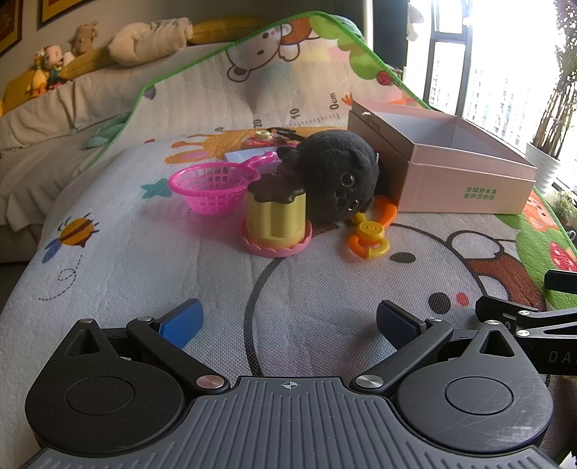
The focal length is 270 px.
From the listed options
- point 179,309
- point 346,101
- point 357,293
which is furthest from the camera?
point 346,101

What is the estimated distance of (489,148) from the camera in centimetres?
30.3

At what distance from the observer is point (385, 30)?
35.79 inches

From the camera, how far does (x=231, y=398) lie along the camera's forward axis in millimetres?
55

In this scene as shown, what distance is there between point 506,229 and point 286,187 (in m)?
0.25

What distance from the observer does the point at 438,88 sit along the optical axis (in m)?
2.42

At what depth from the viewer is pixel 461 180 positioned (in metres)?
0.23

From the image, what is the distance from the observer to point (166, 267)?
182 mm

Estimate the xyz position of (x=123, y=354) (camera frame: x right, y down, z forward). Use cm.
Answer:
(-6.2, 4.3, 8.1)

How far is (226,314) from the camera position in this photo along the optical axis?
0.513 ft

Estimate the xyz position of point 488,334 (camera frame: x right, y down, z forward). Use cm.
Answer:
(7.2, 3.5, 7.3)

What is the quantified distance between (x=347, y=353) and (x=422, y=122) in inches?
15.34

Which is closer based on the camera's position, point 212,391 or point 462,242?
point 212,391

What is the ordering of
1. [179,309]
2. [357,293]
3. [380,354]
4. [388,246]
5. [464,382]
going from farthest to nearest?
[388,246]
[357,293]
[380,354]
[179,309]
[464,382]

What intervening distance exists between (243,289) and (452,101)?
3190mm

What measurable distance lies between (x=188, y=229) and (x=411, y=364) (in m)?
0.20

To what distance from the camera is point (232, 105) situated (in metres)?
0.65

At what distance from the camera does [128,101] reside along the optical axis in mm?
966

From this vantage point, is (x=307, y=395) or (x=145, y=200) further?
(x=145, y=200)

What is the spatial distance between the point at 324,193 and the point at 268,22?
120.4cm

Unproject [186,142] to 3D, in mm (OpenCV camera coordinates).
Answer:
(-159, -149, 380)

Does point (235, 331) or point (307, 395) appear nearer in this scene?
point (307, 395)

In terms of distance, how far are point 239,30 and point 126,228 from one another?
1.16 m
